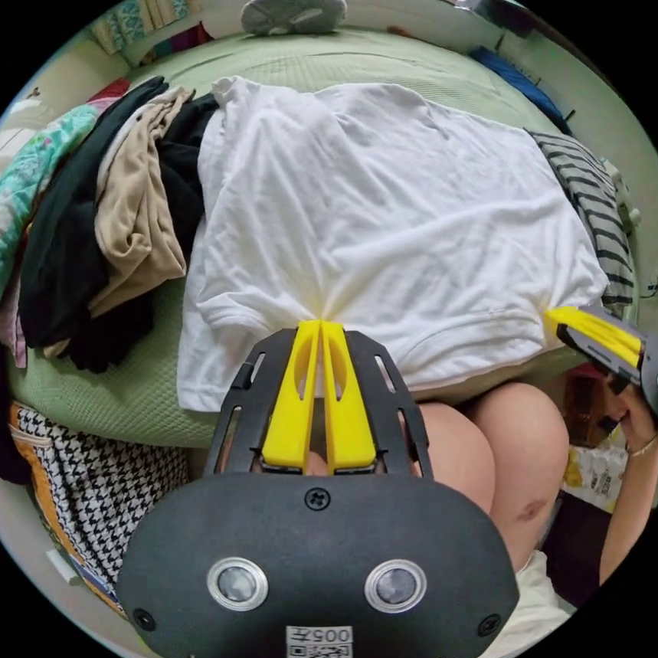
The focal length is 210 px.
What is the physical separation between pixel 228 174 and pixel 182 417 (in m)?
0.229

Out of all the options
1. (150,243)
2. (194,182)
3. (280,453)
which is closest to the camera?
(280,453)

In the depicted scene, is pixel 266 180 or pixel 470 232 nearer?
pixel 266 180

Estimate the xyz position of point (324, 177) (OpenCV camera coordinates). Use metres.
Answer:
(-0.003, -0.134, 0.163)

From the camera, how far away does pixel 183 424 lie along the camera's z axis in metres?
0.170

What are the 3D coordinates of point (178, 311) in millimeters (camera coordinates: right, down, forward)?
(-139, -17, 168)

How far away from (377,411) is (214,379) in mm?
136

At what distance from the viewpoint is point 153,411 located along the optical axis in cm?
16.3

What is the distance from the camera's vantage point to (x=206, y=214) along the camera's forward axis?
14.9 cm

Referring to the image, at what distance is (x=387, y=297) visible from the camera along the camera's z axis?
0.542ft

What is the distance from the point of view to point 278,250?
15.5 centimetres

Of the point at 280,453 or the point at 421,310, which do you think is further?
the point at 421,310

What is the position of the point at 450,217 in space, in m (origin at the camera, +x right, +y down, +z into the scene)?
(0.120, -0.109, 0.176)

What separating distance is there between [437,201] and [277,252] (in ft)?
0.533

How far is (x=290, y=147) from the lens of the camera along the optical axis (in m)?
0.151

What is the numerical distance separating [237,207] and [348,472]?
0.602 feet

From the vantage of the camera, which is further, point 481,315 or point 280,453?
point 481,315

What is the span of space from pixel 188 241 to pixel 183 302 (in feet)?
0.187

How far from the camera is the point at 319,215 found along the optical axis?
163mm

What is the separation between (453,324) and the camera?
168mm

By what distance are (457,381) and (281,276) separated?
176 mm

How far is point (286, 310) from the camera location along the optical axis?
0.518 feet

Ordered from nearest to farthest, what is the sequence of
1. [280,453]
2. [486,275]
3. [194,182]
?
[280,453]
[194,182]
[486,275]
